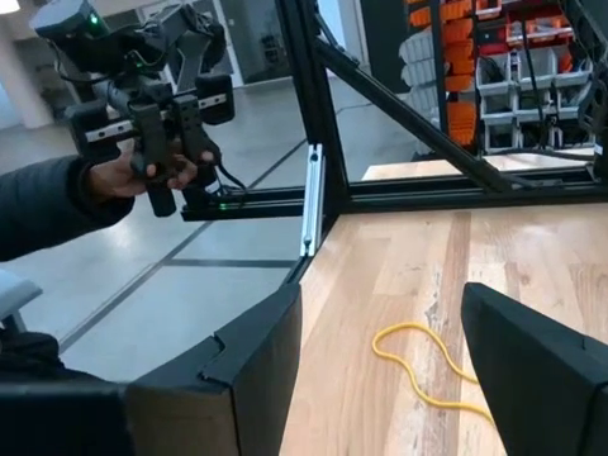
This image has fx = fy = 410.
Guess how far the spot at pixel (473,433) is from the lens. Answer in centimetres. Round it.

Its depth is about 26 cm.

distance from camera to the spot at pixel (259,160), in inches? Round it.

Looks like 143 in.

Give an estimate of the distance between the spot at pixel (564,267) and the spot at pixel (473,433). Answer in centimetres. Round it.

I'd say 21 cm.

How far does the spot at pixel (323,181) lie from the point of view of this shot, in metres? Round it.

I'd estimate 0.55 m.

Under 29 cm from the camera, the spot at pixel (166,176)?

no

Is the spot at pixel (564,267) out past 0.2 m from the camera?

yes

